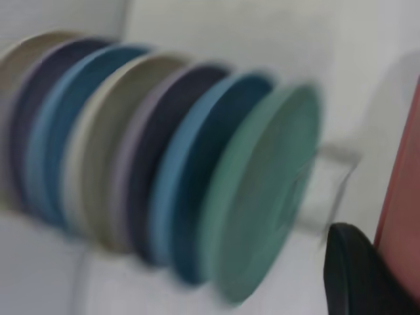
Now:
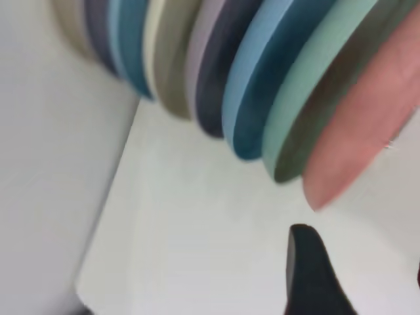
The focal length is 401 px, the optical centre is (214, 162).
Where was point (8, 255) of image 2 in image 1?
out of view
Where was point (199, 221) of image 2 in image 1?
out of view
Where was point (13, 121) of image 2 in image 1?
out of view
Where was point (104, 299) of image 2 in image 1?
out of view
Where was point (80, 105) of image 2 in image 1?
[27, 248]
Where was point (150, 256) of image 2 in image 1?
out of view
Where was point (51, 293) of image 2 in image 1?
out of view
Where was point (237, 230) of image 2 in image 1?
out of view
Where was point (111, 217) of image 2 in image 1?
out of view
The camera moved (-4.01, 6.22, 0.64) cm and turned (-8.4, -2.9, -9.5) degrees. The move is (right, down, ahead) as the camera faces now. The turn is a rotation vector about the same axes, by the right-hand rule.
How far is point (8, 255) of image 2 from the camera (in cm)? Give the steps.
Match in image 1: out of view, so can't triangulate
Depth ≈ 51.9 cm
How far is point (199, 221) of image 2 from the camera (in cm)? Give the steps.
Match in image 1: out of view, so can't triangulate
Depth ≈ 52.6 cm
